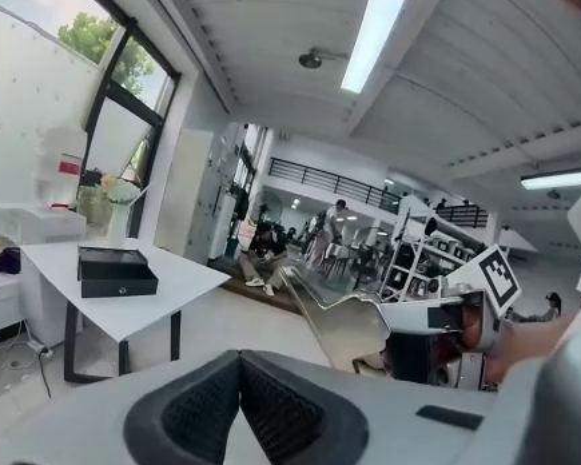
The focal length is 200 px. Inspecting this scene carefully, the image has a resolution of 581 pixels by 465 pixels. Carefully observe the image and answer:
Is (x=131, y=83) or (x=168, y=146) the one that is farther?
(x=168, y=146)

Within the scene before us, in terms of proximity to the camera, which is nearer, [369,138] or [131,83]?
[131,83]

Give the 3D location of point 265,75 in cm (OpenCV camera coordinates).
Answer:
(-22.6, -209.8, 235.8)

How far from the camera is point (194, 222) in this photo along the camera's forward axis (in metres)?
2.066

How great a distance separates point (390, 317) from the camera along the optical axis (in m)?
0.173

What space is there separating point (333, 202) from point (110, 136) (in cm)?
424.0

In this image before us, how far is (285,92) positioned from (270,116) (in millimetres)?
565

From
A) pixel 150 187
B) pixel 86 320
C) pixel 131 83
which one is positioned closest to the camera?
pixel 86 320

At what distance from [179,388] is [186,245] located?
2221mm

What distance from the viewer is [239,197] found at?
424.9 centimetres

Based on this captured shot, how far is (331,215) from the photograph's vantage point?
14.761 feet

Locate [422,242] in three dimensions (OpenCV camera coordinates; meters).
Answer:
(1.884, 0.112, 2.774)

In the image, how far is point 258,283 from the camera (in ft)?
9.556

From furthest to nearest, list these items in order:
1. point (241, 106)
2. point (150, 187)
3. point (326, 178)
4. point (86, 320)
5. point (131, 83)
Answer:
point (326, 178) > point (241, 106) > point (150, 187) > point (131, 83) > point (86, 320)

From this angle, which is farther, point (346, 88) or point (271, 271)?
point (271, 271)

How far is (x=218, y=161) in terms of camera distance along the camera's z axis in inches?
89.74

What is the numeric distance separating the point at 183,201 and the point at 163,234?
45.4 centimetres

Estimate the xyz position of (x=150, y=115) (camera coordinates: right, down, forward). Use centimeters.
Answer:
(-145.0, -135.2, 171.8)

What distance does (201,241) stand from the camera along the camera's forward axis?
7.786 feet

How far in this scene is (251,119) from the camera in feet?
10.476

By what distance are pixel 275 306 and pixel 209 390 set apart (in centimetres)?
274.7

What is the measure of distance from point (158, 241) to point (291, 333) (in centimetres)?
185.5

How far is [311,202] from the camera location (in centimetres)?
468.9
